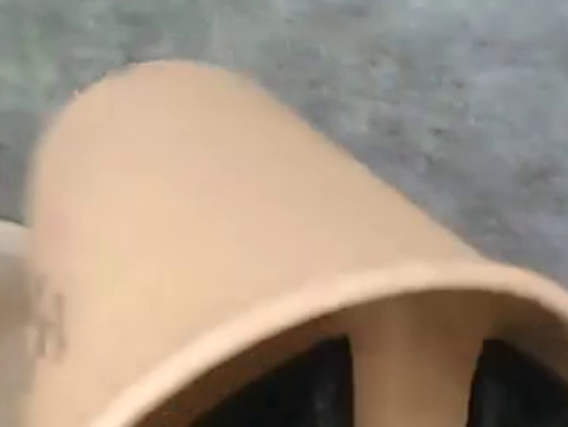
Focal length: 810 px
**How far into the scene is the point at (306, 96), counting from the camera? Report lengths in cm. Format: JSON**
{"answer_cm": 18}

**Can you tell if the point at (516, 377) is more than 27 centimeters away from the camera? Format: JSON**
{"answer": false}

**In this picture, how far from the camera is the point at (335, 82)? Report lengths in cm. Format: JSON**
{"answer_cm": 18}

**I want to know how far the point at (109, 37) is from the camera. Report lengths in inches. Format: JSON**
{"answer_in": 7}

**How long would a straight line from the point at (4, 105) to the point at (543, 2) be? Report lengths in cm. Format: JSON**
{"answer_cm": 12}

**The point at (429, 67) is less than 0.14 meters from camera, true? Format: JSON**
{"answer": false}

